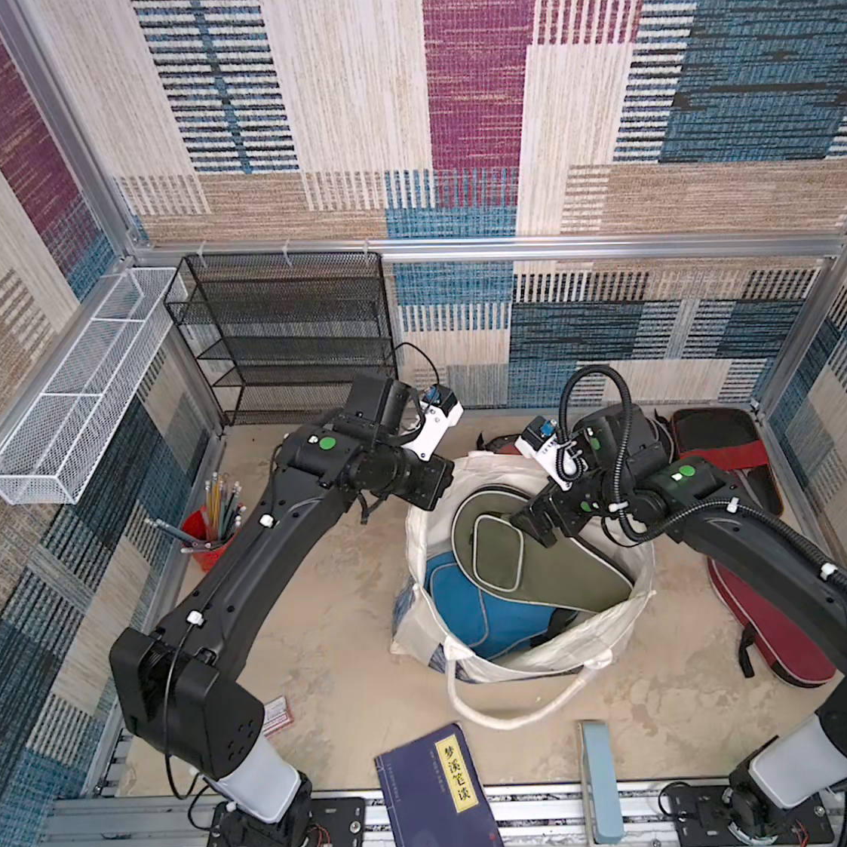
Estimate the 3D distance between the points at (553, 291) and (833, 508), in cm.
65.4
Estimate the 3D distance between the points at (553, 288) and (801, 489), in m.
0.642
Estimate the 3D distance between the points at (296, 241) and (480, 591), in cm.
65.1
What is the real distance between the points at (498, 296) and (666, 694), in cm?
73.1
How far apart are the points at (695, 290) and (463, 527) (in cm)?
62.7
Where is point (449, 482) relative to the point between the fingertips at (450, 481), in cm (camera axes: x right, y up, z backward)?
-0.1, -0.1, 1.2
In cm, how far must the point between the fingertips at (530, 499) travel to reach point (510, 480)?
5.3
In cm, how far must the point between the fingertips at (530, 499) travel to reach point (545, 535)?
10.5
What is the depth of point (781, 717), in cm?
84.0
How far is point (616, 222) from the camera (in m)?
0.950
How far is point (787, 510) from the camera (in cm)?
106.6
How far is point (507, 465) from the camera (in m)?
0.816
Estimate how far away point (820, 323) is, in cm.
107.0
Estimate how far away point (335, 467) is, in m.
0.532
